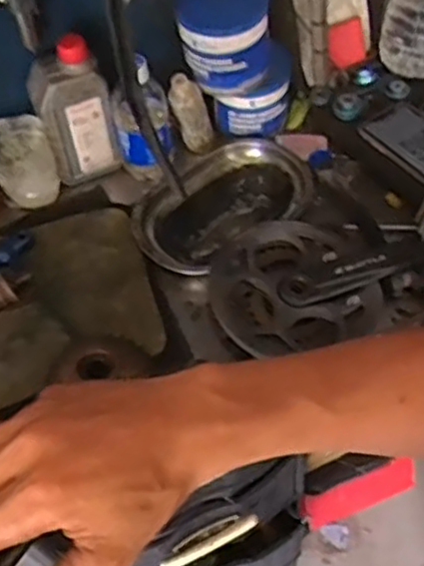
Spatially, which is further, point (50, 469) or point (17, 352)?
point (17, 352)

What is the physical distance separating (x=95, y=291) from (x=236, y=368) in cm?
43.9

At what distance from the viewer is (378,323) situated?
2.436ft

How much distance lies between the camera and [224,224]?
0.861 metres

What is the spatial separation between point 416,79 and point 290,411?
0.666m

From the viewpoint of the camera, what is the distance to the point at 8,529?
0.324 metres

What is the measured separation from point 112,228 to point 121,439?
0.520 meters

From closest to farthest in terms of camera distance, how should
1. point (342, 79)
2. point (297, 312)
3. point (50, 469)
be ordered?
point (50, 469) → point (297, 312) → point (342, 79)

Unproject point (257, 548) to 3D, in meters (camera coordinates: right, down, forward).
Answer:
(0.073, 0.420, 1.107)

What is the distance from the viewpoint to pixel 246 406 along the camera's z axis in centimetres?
37.0

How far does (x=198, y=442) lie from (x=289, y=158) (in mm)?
583

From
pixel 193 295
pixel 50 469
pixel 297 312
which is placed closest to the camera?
pixel 50 469

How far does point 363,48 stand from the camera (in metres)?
0.915

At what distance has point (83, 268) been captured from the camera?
0.814m

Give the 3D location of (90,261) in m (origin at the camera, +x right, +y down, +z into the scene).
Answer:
(-0.139, -0.025, 0.819)

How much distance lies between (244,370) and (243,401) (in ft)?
0.060

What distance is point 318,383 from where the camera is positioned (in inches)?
15.13

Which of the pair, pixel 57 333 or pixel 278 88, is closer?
pixel 57 333

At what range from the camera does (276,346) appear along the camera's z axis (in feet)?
2.282

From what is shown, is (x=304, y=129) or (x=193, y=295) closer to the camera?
(x=193, y=295)

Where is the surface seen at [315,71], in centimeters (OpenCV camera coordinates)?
(13.0, -26.4, 87.7)

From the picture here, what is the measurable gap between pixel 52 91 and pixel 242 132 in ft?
0.813

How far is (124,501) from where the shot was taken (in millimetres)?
333
